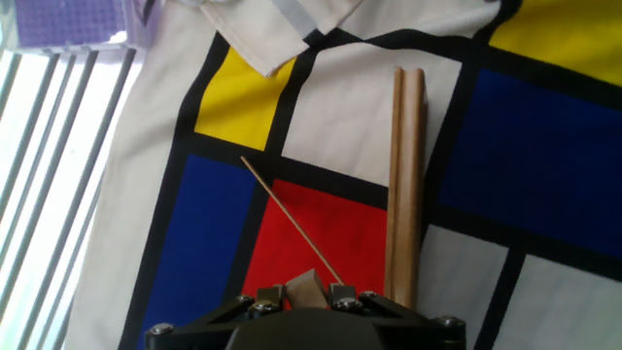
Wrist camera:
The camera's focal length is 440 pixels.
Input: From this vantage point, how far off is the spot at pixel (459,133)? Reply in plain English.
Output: The spot at pixel (459,133) sits about 501 millimetres away.
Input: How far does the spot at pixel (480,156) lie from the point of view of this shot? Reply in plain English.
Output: 504 millimetres.
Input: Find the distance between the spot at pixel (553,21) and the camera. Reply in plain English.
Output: About 484 millimetres.
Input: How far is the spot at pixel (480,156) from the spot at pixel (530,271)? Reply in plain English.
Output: About 149 millimetres.
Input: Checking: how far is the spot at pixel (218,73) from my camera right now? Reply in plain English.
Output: About 489 millimetres from the camera.
